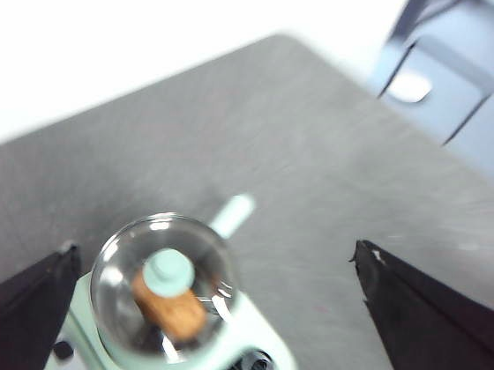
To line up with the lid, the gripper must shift left.
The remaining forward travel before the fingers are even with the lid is 22.2 cm.
